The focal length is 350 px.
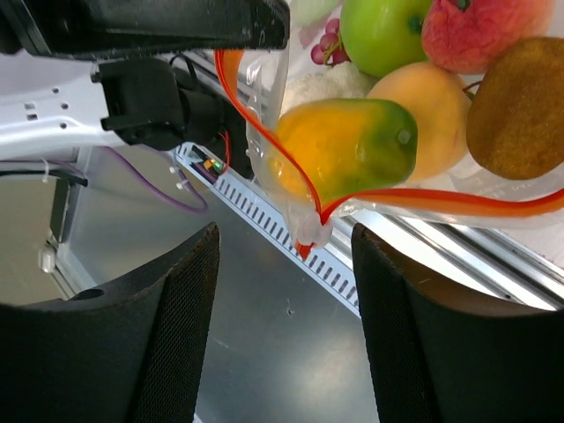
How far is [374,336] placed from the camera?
11.2 cm

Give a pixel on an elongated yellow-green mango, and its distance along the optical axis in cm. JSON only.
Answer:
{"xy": [344, 150], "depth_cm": 18.0}

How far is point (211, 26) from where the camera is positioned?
0.132 m

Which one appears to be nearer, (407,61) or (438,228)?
(407,61)

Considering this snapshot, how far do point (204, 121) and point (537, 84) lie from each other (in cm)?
33.4

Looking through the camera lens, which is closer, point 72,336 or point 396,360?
point 72,336

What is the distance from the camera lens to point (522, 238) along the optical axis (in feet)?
0.961

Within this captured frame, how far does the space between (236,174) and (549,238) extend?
13.46 inches

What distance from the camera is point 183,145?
519 mm

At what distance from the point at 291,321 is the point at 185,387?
0.346 meters

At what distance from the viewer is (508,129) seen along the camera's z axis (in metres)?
0.176

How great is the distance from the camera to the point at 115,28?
13.4 cm

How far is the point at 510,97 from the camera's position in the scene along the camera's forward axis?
0.572ft

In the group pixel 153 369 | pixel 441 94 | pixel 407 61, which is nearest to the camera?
pixel 153 369

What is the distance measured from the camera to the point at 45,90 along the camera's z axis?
342mm

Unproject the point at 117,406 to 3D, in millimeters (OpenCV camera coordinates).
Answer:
(-30, 39, 64)

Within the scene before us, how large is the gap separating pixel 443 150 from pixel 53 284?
81.2 centimetres

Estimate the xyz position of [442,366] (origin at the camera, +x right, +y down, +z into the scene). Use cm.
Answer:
(3.2, 3.3, 6.6)
